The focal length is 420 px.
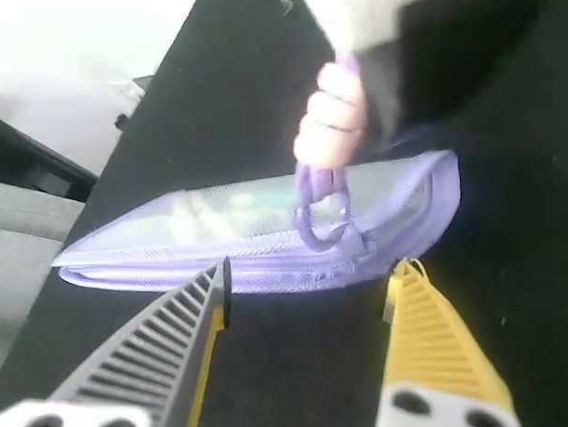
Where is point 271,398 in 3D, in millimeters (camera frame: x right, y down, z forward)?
(-7, 111, 257)

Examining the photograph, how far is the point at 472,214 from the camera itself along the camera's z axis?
225 mm

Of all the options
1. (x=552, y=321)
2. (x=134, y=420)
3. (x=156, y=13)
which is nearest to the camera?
(x=134, y=420)

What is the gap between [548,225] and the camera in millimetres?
200

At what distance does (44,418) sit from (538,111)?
253 millimetres

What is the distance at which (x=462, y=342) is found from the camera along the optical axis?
95 mm

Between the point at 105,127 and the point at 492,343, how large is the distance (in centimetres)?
160.8

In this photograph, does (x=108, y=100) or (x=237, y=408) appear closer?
(x=237, y=408)

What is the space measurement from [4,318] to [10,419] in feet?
2.102

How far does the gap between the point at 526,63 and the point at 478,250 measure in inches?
4.60

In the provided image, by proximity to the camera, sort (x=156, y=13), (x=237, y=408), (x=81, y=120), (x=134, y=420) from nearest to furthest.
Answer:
(x=134, y=420) < (x=237, y=408) < (x=156, y=13) < (x=81, y=120)

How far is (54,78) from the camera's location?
1.352 meters

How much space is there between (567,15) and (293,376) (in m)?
0.264

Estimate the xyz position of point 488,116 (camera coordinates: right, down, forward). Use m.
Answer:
(0.117, -0.055, 0.245)

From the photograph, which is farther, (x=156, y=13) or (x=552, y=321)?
(x=156, y=13)

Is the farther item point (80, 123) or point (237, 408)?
point (80, 123)

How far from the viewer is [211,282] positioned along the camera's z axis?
4.65 inches

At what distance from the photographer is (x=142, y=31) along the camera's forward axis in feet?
3.649

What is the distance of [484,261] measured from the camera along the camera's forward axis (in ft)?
0.690

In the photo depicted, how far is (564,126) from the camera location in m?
0.217

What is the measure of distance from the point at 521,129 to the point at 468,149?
0.028 meters

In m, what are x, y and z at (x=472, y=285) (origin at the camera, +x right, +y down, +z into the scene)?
(0.092, 0.035, 0.209)

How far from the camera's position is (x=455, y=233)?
0.225m
